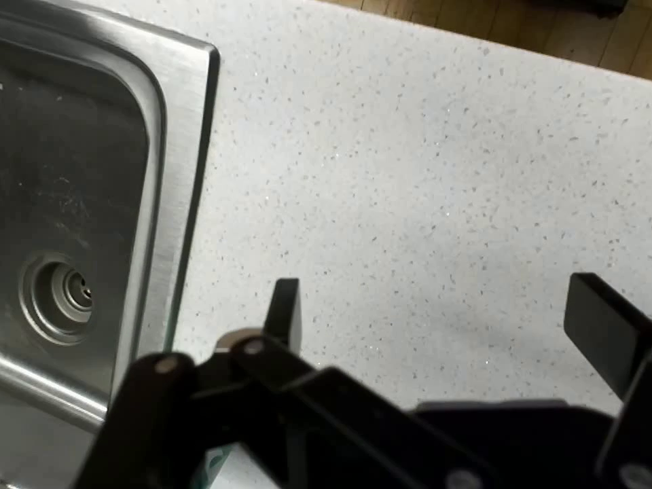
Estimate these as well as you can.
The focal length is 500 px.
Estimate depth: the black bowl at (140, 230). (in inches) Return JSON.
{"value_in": null}
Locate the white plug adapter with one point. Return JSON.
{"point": null}
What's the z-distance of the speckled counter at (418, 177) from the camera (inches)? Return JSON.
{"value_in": 12.7}
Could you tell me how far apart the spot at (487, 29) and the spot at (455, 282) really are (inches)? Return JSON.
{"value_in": 33.9}
